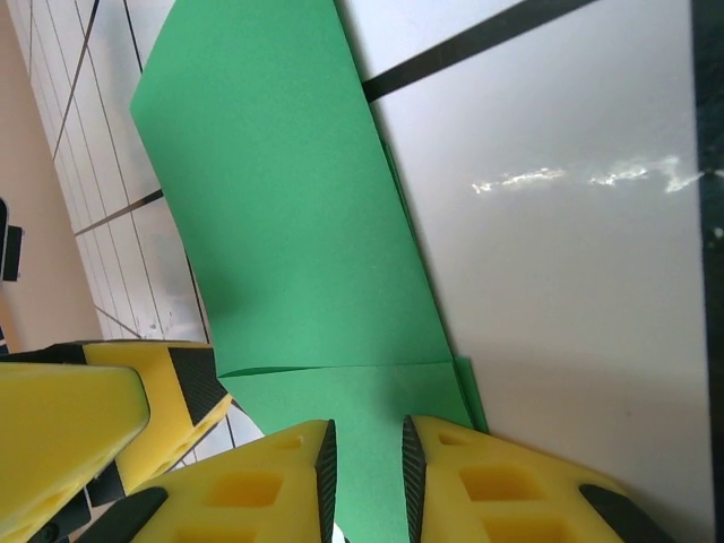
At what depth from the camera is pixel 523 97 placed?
6.2 cm

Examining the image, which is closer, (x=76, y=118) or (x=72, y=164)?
(x=76, y=118)

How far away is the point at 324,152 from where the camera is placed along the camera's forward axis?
0.309 feet

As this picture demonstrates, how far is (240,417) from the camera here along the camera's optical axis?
0.673 feet

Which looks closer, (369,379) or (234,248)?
(369,379)

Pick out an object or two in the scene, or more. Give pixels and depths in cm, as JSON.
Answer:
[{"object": "paper", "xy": [295, 226], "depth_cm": 10.8}]

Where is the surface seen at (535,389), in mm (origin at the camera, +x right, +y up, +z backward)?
(28, -18, -72)

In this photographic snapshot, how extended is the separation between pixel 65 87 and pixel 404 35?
40.7cm

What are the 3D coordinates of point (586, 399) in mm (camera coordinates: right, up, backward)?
(33, -18, -65)

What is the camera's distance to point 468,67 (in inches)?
2.65

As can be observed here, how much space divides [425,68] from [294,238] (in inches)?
2.04

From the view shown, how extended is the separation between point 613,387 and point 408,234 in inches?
1.62

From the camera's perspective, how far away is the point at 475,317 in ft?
0.258

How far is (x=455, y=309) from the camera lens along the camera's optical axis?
0.269ft

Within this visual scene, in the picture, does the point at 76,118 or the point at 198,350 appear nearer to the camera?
the point at 198,350

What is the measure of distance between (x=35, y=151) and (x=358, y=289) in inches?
27.28

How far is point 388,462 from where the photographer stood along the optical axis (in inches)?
4.14

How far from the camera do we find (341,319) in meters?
0.104
